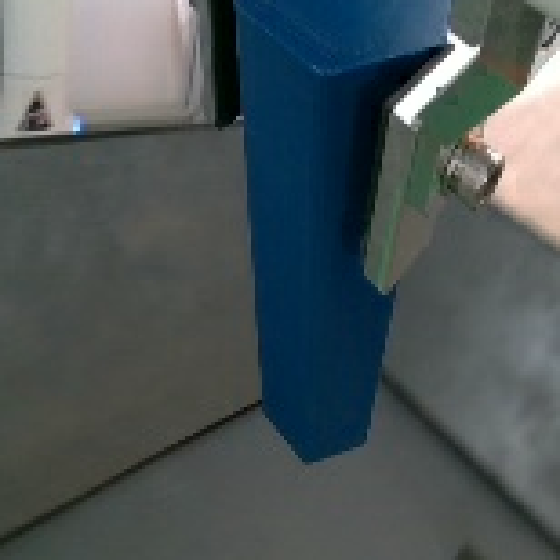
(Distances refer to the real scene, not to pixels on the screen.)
* **Distance (pixel (41, 107), pixel (92, 507)):** 331 mm.
* **pixel (430, 358) depth:** 631 mm.
* **sensor-to-pixel (92, 507) distance:** 432 mm.
